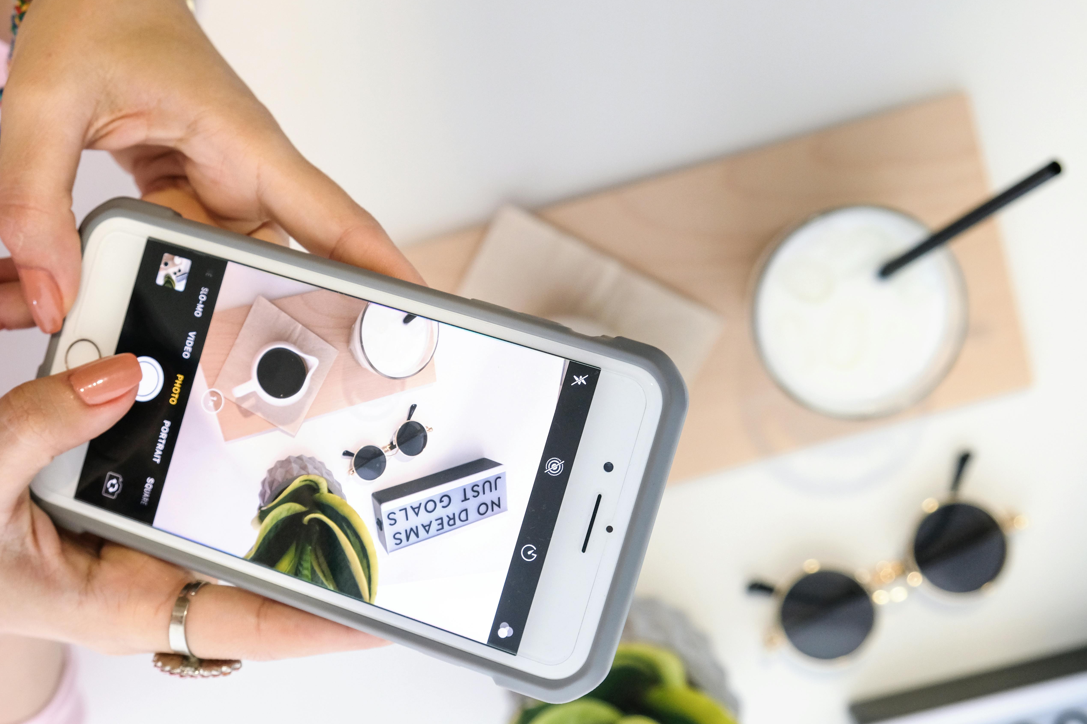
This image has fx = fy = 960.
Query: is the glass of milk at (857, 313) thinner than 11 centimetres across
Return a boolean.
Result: true
